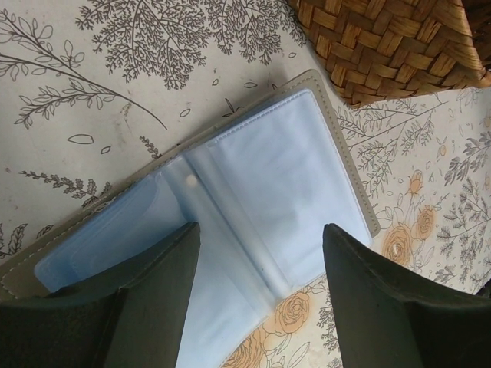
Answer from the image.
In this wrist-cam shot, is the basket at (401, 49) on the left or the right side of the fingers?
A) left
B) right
B
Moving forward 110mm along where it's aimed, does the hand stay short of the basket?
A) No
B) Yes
A
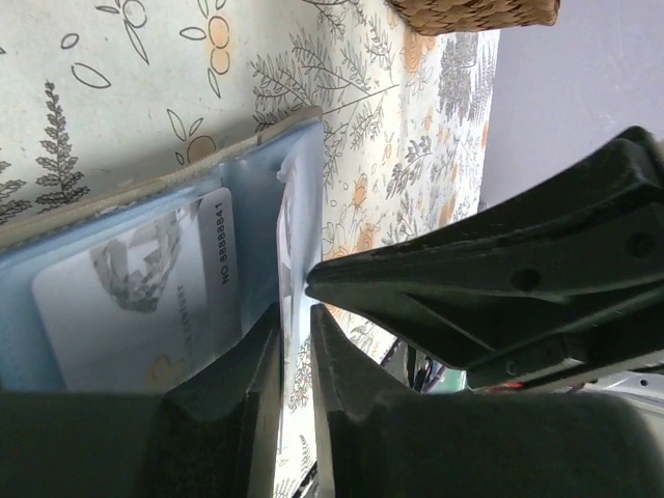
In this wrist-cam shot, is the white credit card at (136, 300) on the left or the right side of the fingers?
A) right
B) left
B
